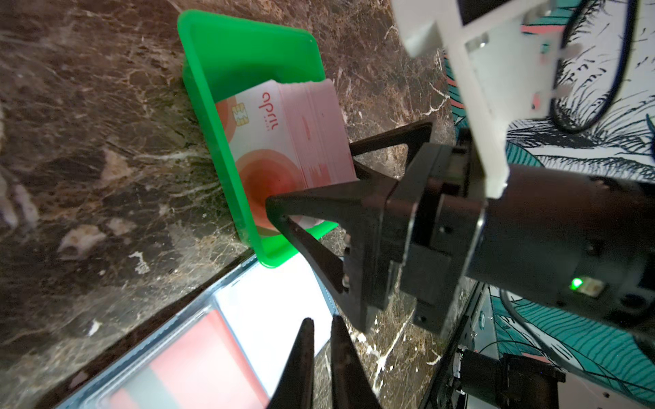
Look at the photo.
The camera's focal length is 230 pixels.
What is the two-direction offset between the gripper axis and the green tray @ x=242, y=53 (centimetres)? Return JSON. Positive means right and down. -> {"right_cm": -4.9, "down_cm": -9.9}
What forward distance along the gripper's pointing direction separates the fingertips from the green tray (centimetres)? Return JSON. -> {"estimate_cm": 10.4}
